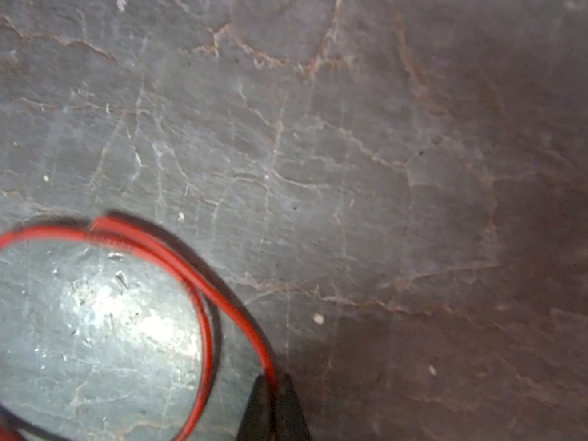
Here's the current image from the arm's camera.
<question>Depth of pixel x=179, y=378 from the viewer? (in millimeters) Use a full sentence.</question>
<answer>The range from the camera to pixel x=179, y=378 is 96 millimeters.</answer>
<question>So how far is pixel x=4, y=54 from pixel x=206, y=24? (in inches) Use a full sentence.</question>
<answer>The straight-line distance between pixel x=4, y=54 and pixel x=206, y=24 is 2.7 inches.</answer>
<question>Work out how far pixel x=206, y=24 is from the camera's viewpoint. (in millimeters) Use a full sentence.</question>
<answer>Pixel x=206, y=24 appears at a camera distance of 92 millimeters.</answer>
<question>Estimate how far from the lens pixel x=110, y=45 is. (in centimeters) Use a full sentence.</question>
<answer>Relative to the camera, pixel x=110, y=45 sits at a depth of 9.2 centimeters.</answer>
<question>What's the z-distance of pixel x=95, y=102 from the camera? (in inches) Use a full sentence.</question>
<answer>The z-distance from the camera to pixel x=95, y=102 is 3.6 inches.</answer>
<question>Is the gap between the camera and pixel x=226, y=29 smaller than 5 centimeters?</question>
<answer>Nope.</answer>
